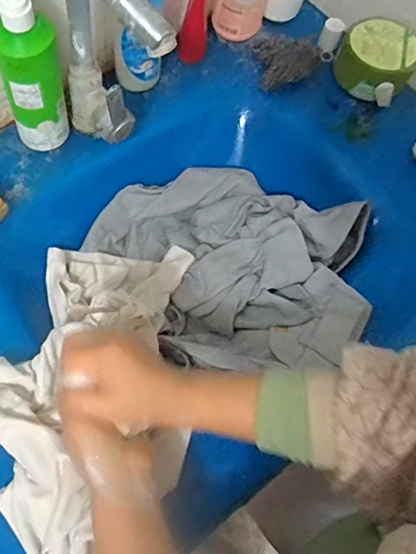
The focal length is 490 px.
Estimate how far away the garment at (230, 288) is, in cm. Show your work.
Opposite edges: (80, 248), (361, 246)
Real size ≈ 36.2 cm
Apparent size = √((361 - 80)² + (248 - 246)²) = 281 px
Distance = focal length × real size / apparent size = 490 × 36.2 / 281 = 63.1 cm
